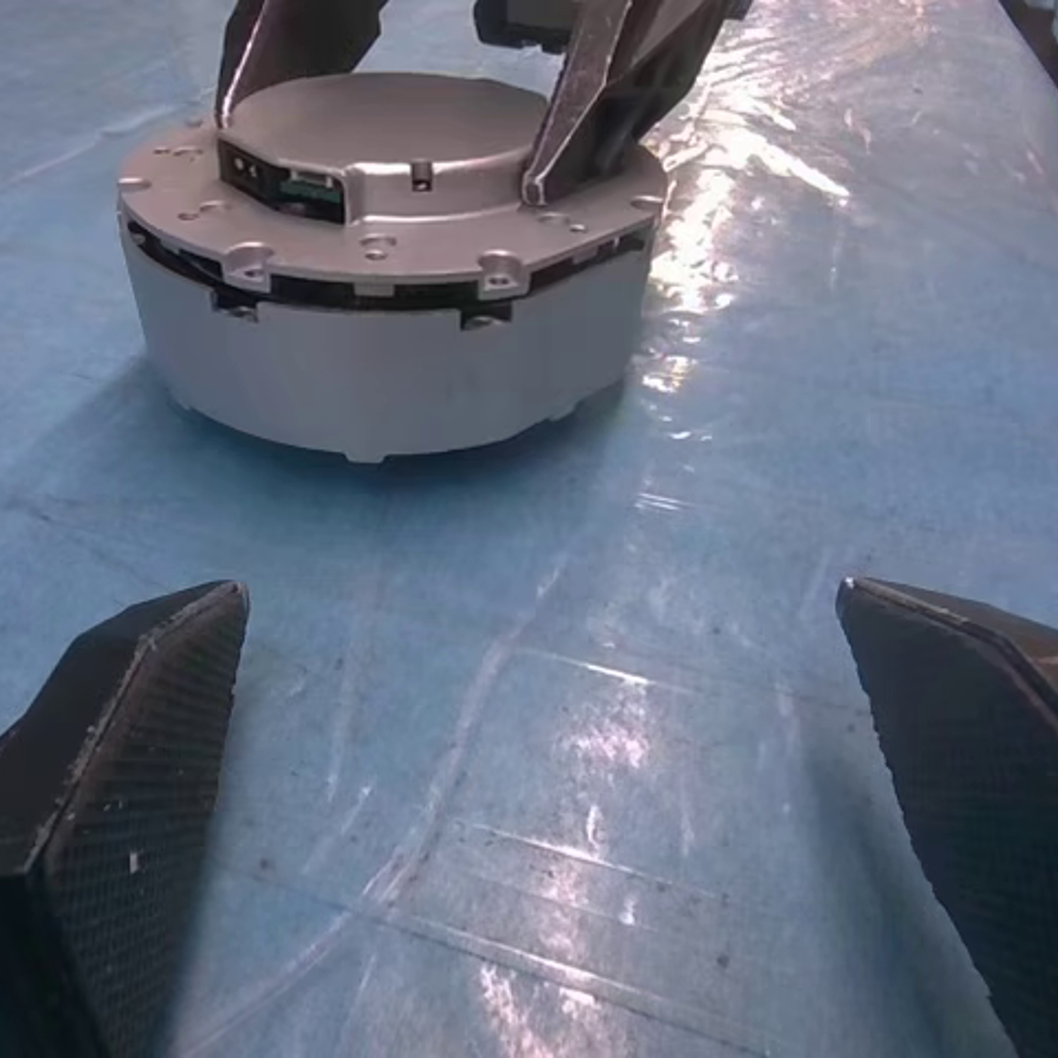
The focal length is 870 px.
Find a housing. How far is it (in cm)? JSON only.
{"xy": [384, 355], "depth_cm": 12.3}
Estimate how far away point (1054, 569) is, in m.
0.138
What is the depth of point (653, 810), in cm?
10.5
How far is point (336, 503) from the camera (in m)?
0.144
